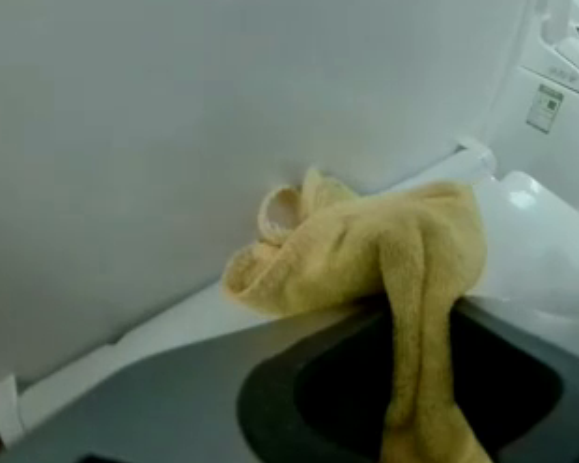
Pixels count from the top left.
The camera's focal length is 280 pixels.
how far the surface at column 563, row 32 from the surface at column 439, row 277
Measure in centimetres. -> ~62.7 cm
Under 6.3 cm from the camera, the surface at column 507, row 219? -> no
How far back from the lens is the surface at column 563, row 32, in centimetres? -> Approximately 27.2 cm.
How much distance lies between the surface at column 563, row 238 and the surface at column 318, row 191, point to point, in centimetres? -> roughly 16.2 cm
Please report the distance between the lens and the surface at column 318, row 191. Measure in centimetres. -> The surface at column 318, row 191 sits about 12.6 cm away.
Find which of the surface at column 309, row 262 and the surface at column 439, row 277 lies farther from the camera. -> Looks like the surface at column 309, row 262.
What's the depth of the surface at column 490, row 99 in this frame, in centimetres? -> I'd say 14.2 cm.
